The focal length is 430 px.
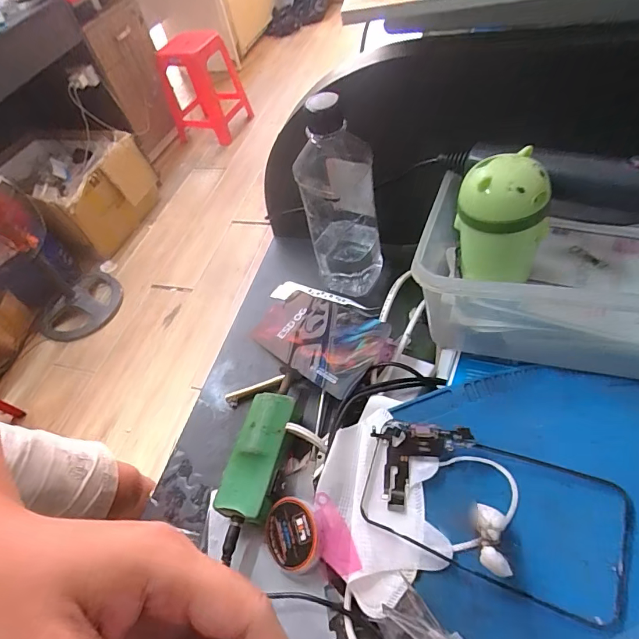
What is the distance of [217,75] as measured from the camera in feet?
7.88

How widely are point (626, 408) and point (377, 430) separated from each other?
15.7 cm

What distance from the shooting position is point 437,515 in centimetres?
27.5

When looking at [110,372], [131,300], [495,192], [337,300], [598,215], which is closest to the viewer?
[495,192]

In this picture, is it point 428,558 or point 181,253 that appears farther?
point 181,253

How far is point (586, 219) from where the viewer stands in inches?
13.45

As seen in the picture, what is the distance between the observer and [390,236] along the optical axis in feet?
1.56

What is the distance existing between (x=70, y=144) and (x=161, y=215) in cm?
49.8

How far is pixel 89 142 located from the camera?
1895 millimetres

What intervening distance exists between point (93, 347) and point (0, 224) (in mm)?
499

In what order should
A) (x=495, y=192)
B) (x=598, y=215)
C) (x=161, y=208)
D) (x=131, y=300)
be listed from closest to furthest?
(x=495, y=192)
(x=598, y=215)
(x=131, y=300)
(x=161, y=208)

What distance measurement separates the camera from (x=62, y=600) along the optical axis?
0.15 m

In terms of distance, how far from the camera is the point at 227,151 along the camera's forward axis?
7.151 feet

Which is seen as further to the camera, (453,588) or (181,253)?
(181,253)

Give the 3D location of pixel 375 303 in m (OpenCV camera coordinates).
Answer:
(0.056, -0.016, 0.430)

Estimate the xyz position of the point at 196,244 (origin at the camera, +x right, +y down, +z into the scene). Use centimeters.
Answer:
(-52.9, -32.3, 183.8)

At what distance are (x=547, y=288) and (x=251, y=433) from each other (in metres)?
0.25

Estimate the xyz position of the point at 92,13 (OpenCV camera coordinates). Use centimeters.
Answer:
(-101.3, -136.7, 190.4)

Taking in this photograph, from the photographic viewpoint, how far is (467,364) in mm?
316

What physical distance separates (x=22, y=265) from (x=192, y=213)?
0.72 m

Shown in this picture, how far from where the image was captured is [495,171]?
25.4cm

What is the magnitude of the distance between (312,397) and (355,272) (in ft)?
0.47

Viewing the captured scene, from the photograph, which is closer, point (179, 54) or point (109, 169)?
point (109, 169)
